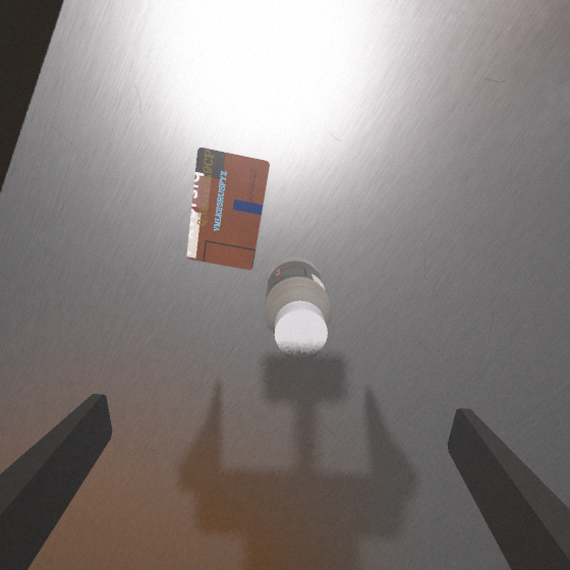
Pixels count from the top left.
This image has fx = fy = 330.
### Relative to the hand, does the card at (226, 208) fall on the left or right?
left

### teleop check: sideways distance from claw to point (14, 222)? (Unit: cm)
left: 21.3

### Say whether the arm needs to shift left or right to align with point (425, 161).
right

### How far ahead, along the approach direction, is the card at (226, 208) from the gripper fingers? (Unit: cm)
18.0

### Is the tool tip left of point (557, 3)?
Yes.

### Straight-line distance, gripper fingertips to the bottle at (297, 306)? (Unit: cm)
9.0

